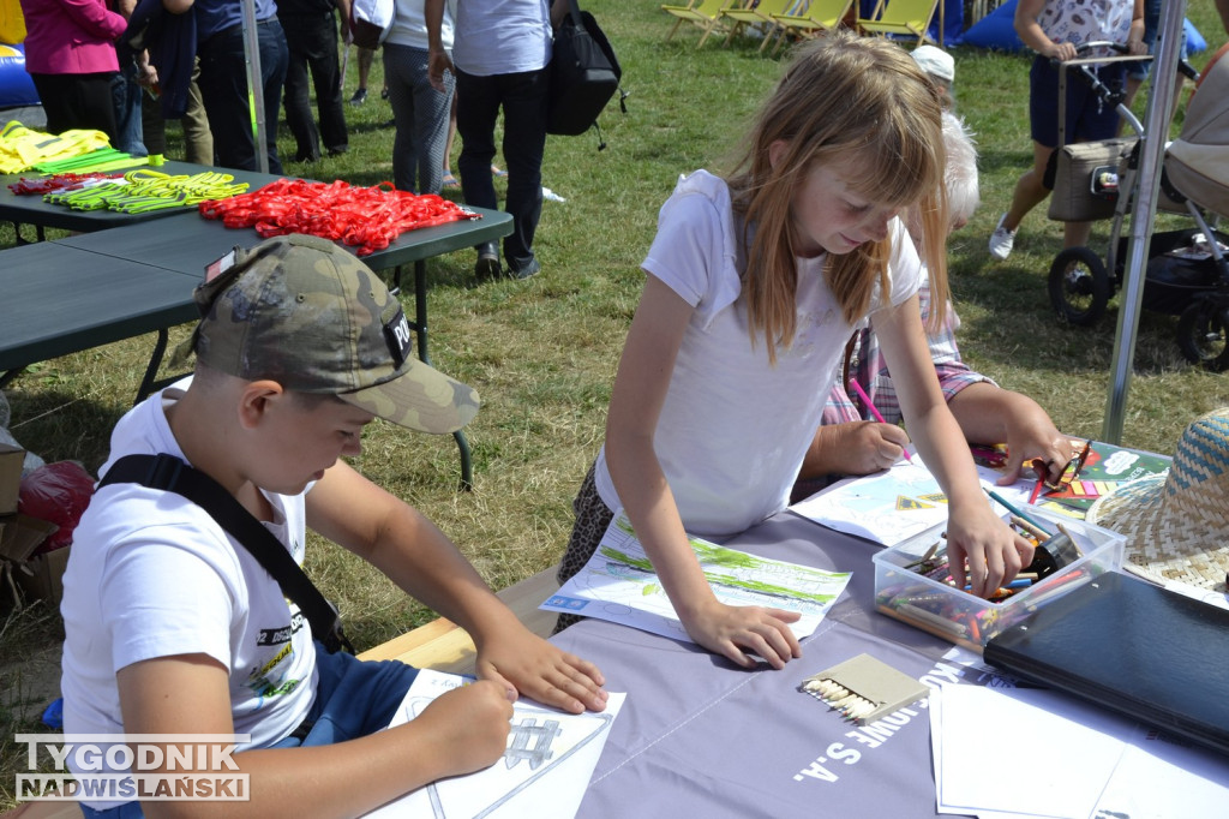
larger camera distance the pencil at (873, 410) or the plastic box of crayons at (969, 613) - the pencil
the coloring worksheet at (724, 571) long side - 1.0 ft
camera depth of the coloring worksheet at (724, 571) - 6.0 ft
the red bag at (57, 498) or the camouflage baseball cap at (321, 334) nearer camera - the camouflage baseball cap
